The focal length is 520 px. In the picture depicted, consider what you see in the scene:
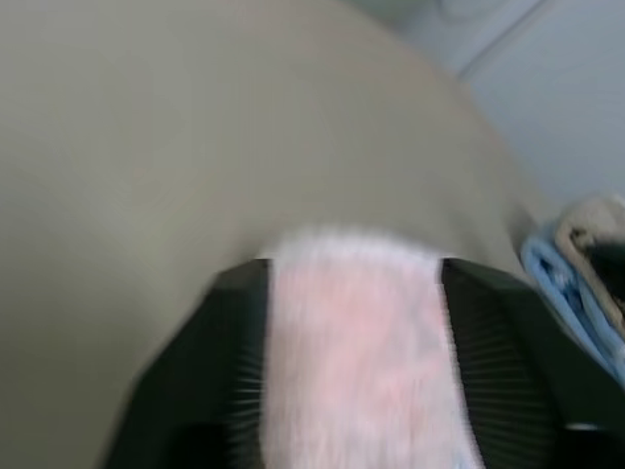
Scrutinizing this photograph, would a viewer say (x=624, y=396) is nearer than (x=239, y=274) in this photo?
Yes

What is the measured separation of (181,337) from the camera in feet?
0.238

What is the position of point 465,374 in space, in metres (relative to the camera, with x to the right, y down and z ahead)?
(0.026, 0.024, 0.089)

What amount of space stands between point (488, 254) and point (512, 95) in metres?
0.539

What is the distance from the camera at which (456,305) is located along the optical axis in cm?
9.5

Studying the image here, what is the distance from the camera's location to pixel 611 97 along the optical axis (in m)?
0.860

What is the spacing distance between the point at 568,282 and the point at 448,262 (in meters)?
0.453

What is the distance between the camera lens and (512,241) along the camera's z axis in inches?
21.66

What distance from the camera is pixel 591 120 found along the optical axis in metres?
0.877

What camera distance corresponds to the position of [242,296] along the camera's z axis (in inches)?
3.14

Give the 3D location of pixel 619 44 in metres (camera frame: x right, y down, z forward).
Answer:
(0.493, -0.307, 0.838)

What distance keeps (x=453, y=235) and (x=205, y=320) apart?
0.392 m

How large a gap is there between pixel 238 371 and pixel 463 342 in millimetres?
42

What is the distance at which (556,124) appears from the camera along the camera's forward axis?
0.896 m

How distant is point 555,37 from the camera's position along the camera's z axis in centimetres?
86.3

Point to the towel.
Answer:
(362,378)
